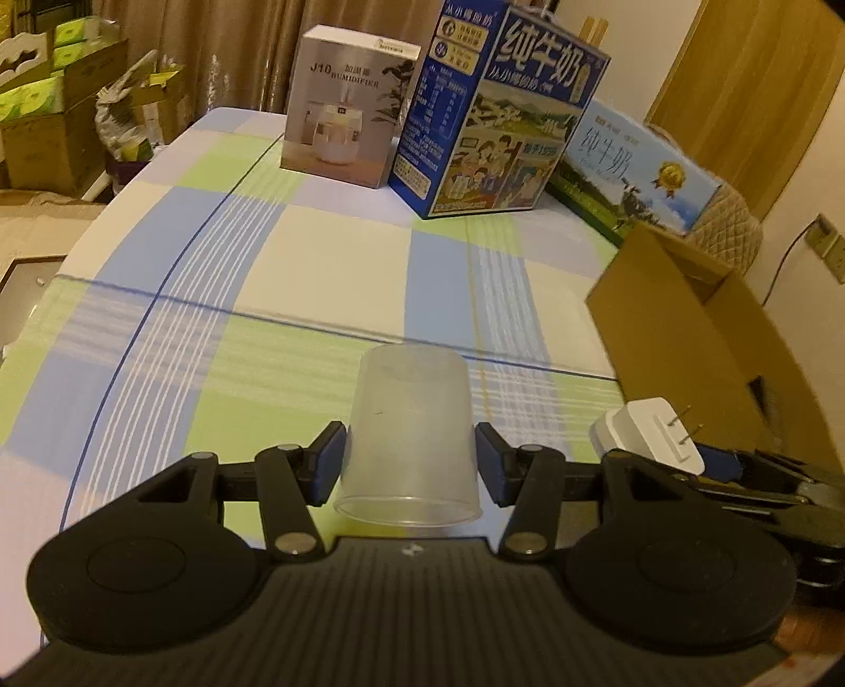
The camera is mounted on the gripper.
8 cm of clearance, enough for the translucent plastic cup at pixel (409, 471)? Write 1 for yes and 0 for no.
1

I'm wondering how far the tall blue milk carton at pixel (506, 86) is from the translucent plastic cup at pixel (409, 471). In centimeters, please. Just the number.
40.5

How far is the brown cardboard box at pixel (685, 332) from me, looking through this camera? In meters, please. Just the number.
0.291

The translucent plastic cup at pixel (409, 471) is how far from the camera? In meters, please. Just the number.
0.119

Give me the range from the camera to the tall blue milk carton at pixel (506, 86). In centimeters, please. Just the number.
35.7

